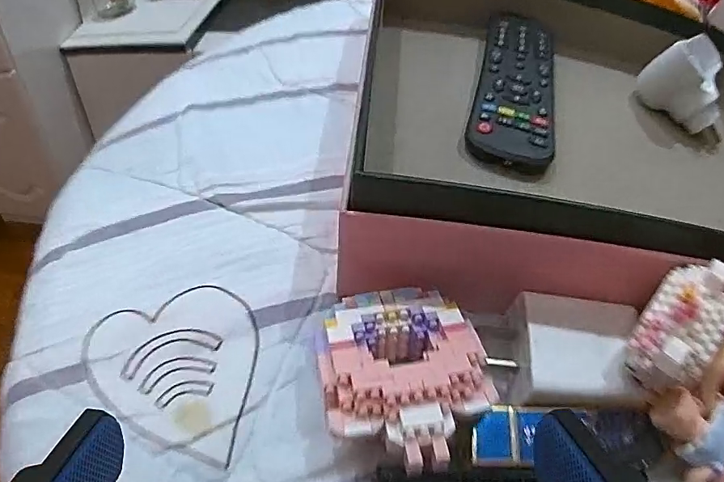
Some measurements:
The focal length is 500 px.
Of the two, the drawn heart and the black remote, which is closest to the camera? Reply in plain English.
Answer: The drawn heart sits closer.
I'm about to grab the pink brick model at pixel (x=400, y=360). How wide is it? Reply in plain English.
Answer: I'd put it at 4.8 cm.
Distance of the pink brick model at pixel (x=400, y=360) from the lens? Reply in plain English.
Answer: Looks like 14.1 cm.
